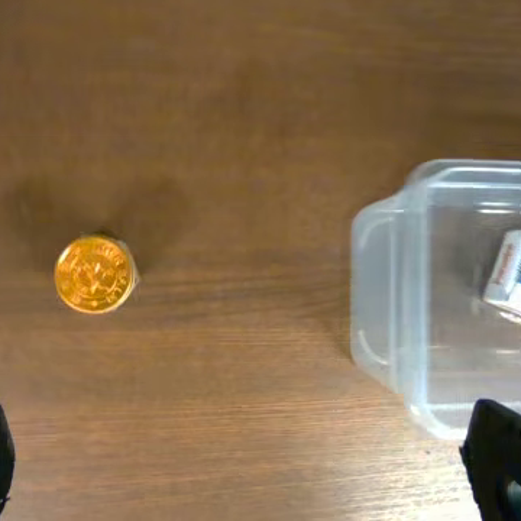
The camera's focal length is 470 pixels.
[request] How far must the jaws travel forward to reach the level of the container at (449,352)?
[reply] 0.196 metres in the pointing direction.
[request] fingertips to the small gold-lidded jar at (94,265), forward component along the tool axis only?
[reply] 0.146 metres ahead.
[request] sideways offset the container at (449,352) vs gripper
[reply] Around 0.145 metres right.
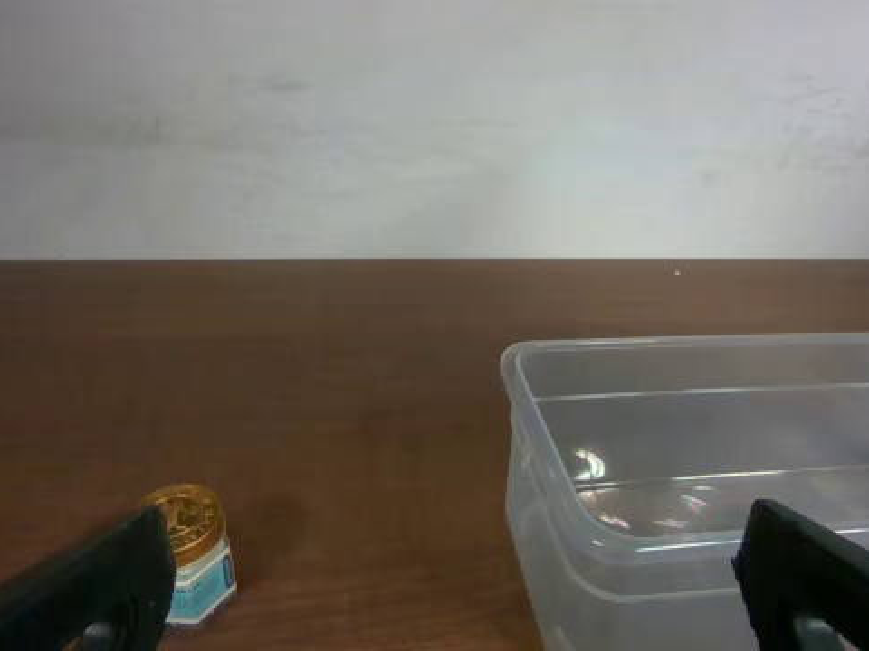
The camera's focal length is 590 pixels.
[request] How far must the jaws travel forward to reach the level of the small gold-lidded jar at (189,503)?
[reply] 0.119 metres in the pointing direction.
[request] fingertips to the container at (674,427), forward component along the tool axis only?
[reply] 0.203 metres ahead.
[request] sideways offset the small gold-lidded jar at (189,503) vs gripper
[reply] Around 0.116 metres left.
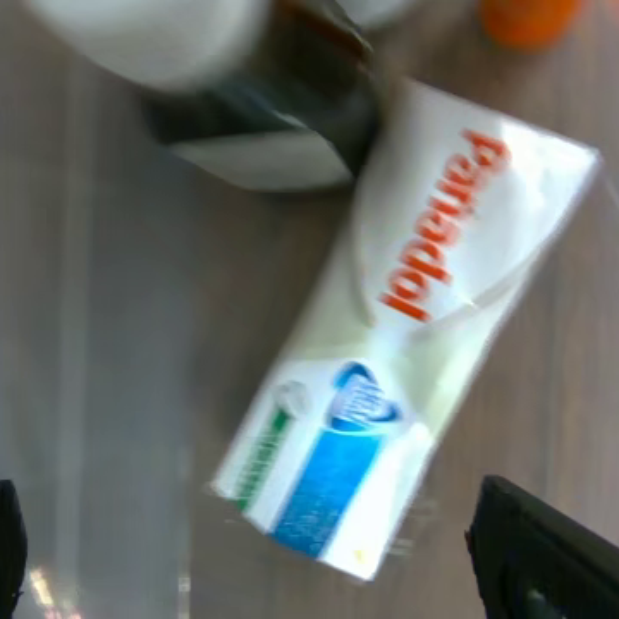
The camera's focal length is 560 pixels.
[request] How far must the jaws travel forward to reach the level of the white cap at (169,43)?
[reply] 0.018 metres in the pointing direction.
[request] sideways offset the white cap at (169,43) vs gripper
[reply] Around 0.011 metres left.
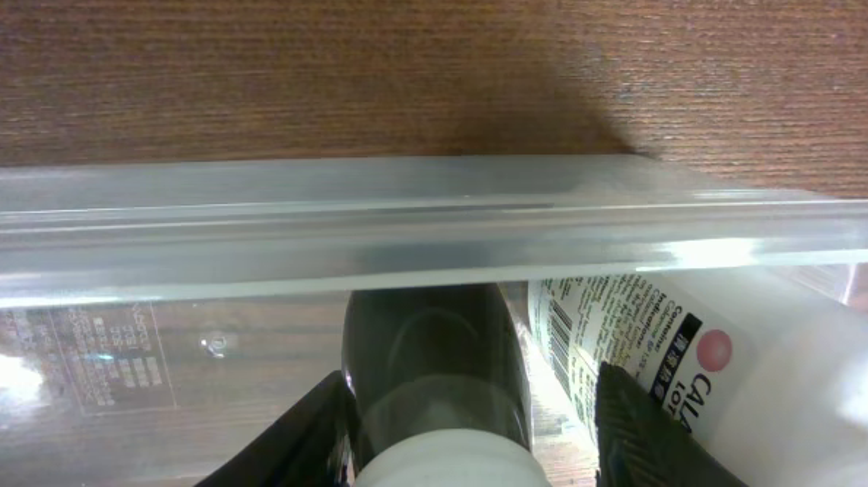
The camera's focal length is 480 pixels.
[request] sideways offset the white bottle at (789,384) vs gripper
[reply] Around 0.045 metres right.
